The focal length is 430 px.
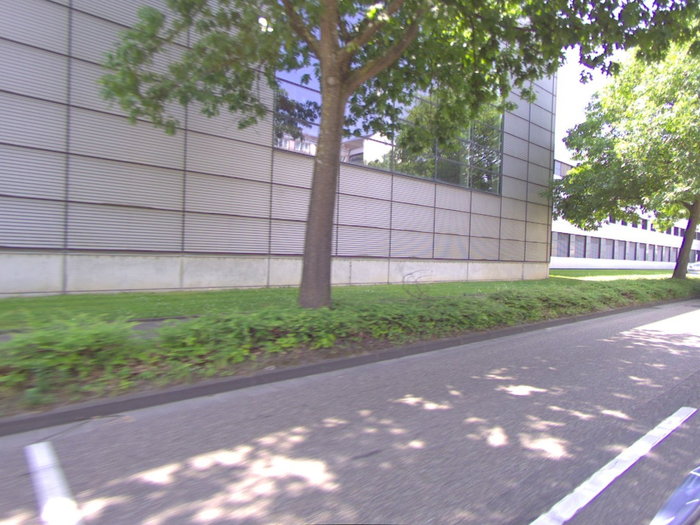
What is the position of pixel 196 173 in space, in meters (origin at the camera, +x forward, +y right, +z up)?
(12.39, -4.37, 2.45)

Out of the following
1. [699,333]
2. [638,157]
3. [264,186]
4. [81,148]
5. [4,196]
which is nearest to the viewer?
[699,333]

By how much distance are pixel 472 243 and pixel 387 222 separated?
5.92 metres

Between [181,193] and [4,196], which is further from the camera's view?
[181,193]

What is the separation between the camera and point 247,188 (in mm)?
13407

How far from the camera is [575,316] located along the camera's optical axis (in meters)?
10.6

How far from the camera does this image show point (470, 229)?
21.0m

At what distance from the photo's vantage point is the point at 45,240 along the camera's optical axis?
401 inches

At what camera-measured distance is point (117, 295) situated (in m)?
10.5

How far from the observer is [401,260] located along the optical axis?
1799 centimetres

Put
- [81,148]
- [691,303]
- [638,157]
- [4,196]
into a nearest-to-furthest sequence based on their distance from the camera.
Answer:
1. [4,196]
2. [81,148]
3. [691,303]
4. [638,157]

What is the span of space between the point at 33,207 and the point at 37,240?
2.38 feet

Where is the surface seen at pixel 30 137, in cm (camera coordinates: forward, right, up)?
(993, -725, 273)

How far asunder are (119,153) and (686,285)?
21242 millimetres

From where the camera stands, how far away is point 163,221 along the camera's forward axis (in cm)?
1183

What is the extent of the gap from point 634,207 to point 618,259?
28.3 m

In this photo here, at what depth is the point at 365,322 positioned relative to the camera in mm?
6907

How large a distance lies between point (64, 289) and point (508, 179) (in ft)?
66.9

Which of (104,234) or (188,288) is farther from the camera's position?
(188,288)

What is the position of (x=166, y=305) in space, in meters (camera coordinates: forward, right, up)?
(9.25, -3.88, -0.87)

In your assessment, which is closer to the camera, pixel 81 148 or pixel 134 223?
pixel 81 148

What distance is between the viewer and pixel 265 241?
13871 mm

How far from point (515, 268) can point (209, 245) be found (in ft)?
56.9
